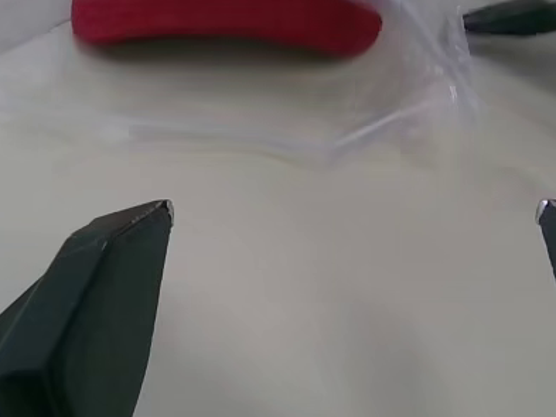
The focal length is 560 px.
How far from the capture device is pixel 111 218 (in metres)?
0.093

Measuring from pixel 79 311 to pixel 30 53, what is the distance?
192 mm

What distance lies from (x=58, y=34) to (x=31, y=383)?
0.680 ft

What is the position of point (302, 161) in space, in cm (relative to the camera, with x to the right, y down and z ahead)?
(0.9, -1.7, 20.4)

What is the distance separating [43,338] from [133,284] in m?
0.019

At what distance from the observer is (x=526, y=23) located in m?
0.238

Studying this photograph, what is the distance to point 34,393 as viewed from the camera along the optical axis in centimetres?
6.1

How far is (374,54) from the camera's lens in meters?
0.241

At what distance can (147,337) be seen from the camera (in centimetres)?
8.9

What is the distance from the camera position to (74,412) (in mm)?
64

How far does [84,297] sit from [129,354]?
17mm

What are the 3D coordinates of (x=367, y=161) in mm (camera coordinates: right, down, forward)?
(33, -17, 206)

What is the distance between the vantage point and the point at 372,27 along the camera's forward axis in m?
0.242

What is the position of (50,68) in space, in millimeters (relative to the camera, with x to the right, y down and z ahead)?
(-89, -55, 220)

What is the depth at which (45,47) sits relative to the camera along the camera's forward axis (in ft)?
0.750

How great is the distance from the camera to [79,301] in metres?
0.066
